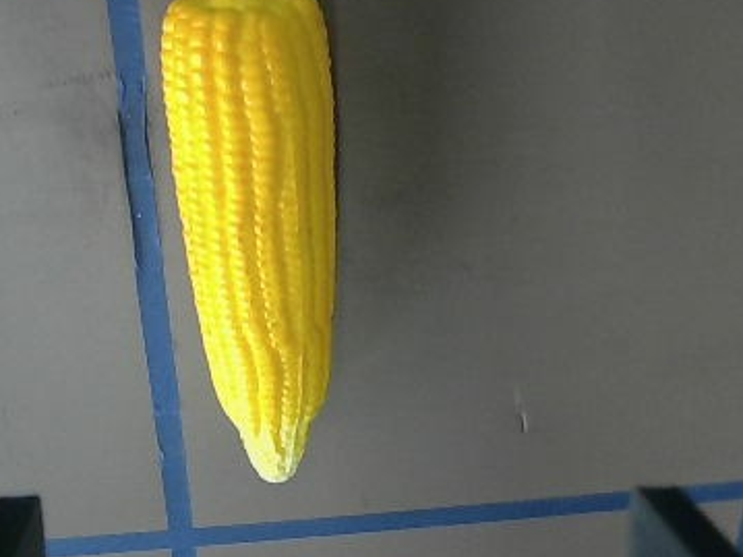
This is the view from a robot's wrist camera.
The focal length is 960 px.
[request] What's the approach-axis offset to the corn from the fingertips?
a: 0.128 m
b: 0.027 m
c: 0.059 m
d: 0.279 m
[reply] a
[request] image from the wrist: is it up or down to get on the corn
a: up
b: down
[reply] a
[request] how far left or right do the fingers have to go to be in line with the corn
Answer in m.
[reply] left 0.013 m
